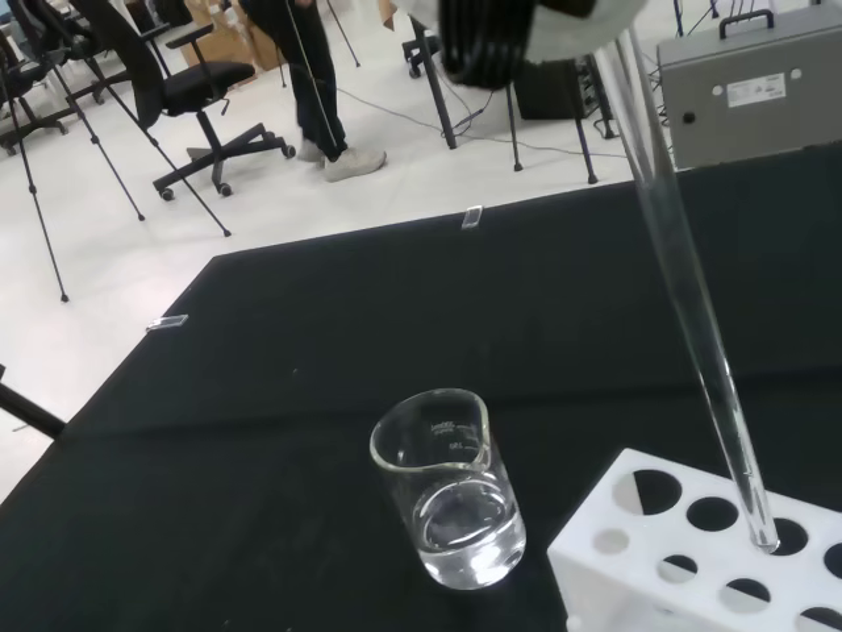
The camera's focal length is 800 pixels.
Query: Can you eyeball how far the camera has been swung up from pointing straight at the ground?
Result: approx. 60°
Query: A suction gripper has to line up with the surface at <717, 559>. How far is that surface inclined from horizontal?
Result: approx. 3°
